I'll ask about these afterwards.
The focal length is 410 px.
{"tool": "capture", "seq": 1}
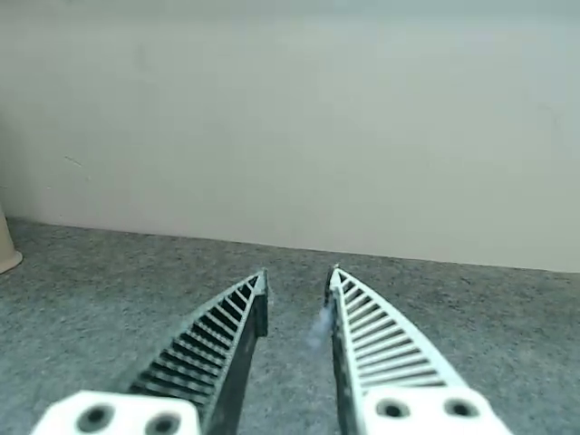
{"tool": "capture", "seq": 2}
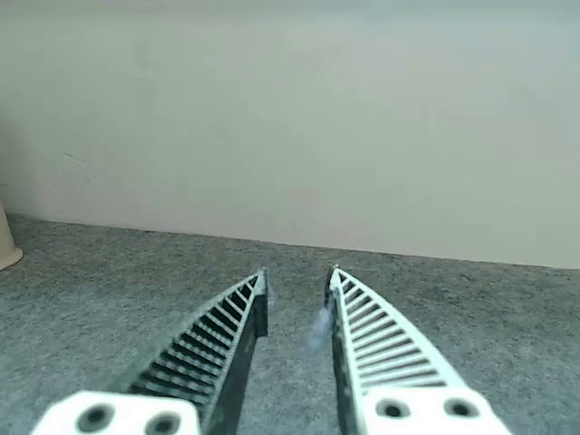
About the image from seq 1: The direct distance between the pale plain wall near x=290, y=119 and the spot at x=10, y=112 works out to 28.0cm.
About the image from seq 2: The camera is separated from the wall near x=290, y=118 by 35.0cm.
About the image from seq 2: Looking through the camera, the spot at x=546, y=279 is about 33.8cm away.
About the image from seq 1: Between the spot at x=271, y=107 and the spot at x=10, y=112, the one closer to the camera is the spot at x=271, y=107.
